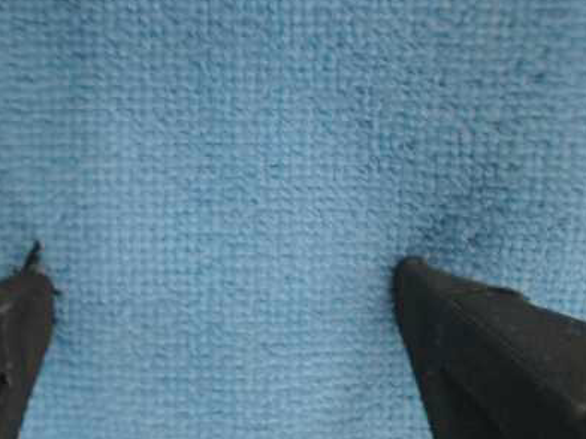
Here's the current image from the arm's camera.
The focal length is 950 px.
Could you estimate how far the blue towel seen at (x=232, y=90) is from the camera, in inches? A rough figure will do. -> 5 inches
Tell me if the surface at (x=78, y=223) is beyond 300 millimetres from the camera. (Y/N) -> N
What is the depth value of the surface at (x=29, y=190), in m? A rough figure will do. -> 0.14 metres
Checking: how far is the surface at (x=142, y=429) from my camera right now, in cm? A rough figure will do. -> 15 centimetres
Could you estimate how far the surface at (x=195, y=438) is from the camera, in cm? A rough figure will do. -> 15 centimetres
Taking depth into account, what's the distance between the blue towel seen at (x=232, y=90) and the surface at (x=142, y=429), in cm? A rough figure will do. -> 6 centimetres
